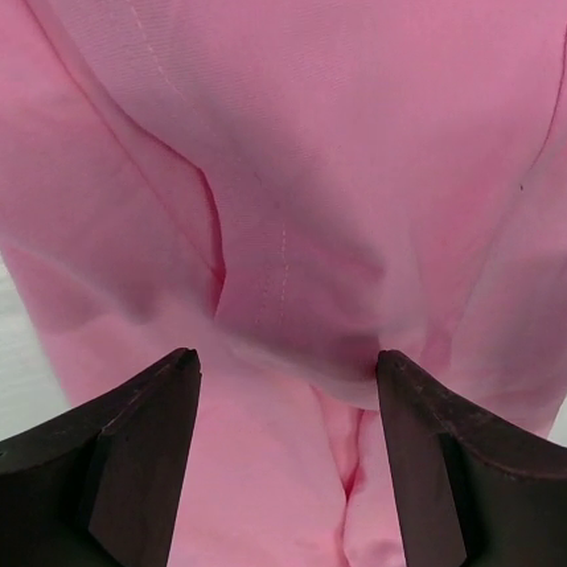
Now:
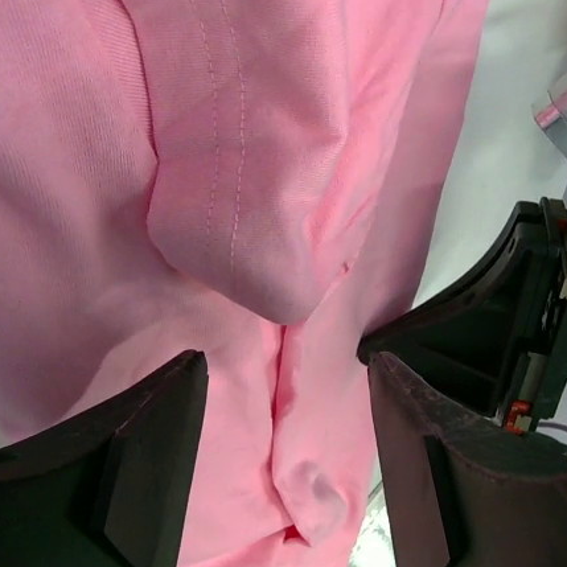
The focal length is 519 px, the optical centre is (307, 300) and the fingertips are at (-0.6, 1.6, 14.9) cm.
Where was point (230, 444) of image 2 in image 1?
[297, 501]
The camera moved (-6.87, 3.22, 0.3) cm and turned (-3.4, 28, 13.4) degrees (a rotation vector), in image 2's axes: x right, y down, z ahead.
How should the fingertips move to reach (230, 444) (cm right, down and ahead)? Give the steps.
In image 1: (297, 501)
Lens distortion: small
Without the rotation = (297, 501) rotated by (3.4, -28, -13.4) degrees = (76, 515)
Disparity in x = 76 - 230 = -154 px
Pixels from centre = 76 - 307 = -231 px
Depth = (focal length × move right - pixels from centre × move ahead) / disparity = (519 × (-6.87) - (-231) × 0.3) / (-154) = (-3565.53 - (-69.3)) / (-154) = -3496.23 / (-154) = 22.7 cm
Right of the camera = (x - centre x) × depth / focal length = (230 - 307) × 22.7 / 519 = -3.4 cm
Down from the camera = (y - centre y) × depth / focal length = (444 - 300) × 22.7 / 519 = 6.3 cm
Offset = (right, down, depth) - fingertips = (-3.4, 6.3, 22.7) - (-0.6, 1.6, 14.9) = (-2.8, 4.7, 7.8) cm
Would the fingertips close on that exact spot? no
